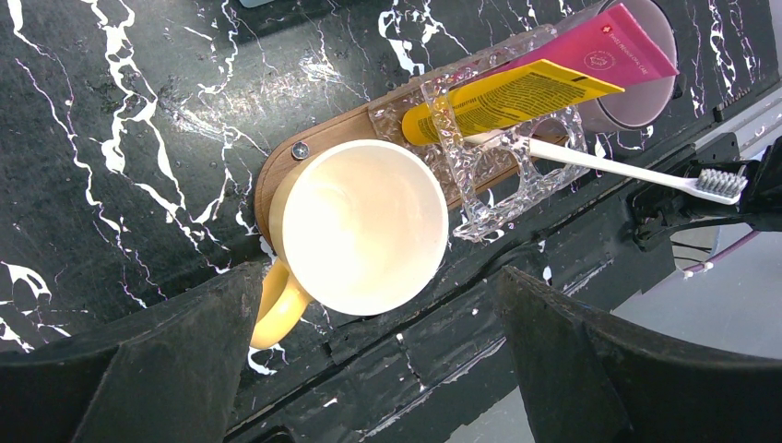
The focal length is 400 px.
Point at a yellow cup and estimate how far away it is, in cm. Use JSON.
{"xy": [360, 208], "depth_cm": 20.8}
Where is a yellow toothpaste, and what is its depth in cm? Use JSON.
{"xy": [519, 94], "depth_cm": 18.1}
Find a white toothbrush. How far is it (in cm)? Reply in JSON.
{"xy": [717, 186], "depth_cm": 20.8}
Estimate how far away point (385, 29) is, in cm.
31.2
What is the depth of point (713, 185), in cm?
21.0
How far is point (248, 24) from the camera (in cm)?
27.4
